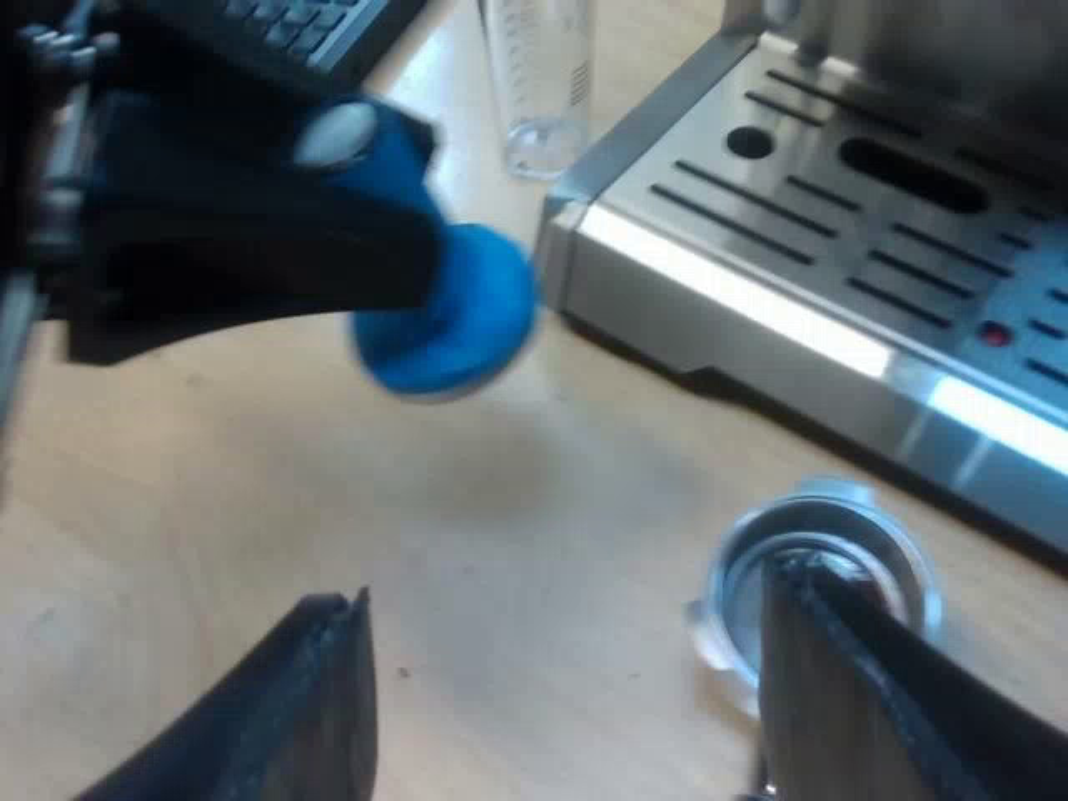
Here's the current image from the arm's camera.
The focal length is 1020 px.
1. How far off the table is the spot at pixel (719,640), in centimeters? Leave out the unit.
6.4
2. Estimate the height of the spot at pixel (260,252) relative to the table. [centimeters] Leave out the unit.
16.2
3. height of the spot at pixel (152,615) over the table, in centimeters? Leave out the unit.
0.0
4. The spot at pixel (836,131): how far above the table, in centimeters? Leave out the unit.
5.7
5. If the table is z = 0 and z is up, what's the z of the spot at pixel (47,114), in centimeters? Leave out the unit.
18.3
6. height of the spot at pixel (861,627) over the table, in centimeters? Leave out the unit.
21.7
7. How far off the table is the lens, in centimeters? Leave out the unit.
30.7
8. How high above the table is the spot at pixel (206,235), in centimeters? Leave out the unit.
17.2
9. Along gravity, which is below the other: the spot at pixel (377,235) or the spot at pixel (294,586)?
spot at pixel (294,586)
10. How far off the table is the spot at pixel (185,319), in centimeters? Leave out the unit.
15.0
